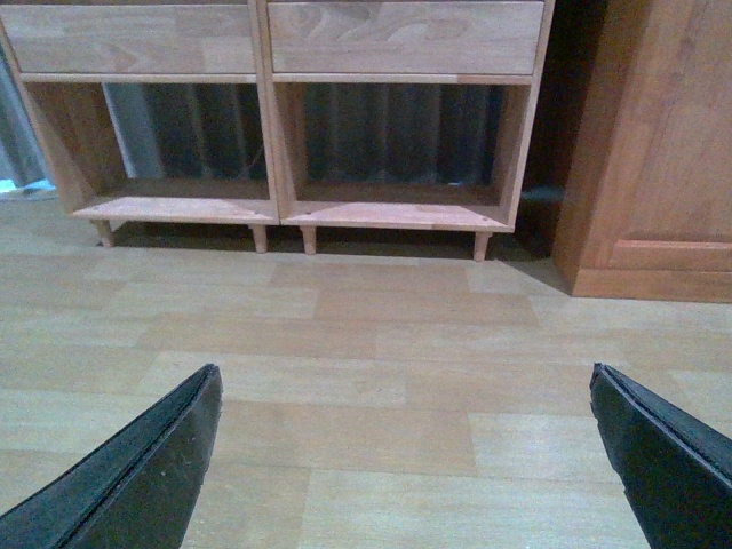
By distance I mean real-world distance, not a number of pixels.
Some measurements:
<question>What's the straight distance from the point at (391, 525) over to the point at (386, 315)?</question>
<answer>About 48.7 centimetres.</answer>
<question>Any darker wooden cabinet in view?</question>
<answer>Yes.</answer>
